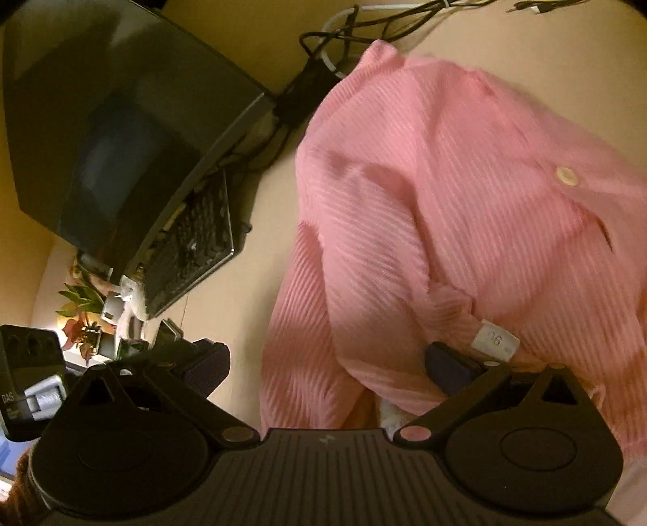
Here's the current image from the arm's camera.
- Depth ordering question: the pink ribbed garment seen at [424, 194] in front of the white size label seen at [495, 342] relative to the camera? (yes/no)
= no
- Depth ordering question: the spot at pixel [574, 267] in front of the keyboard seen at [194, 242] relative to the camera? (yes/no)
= yes
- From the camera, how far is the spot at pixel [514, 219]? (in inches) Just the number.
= 5.0
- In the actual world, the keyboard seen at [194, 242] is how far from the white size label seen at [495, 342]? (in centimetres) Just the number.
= 42.4
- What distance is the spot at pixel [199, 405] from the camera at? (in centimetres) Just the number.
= 6.5
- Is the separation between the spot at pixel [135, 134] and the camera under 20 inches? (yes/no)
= yes
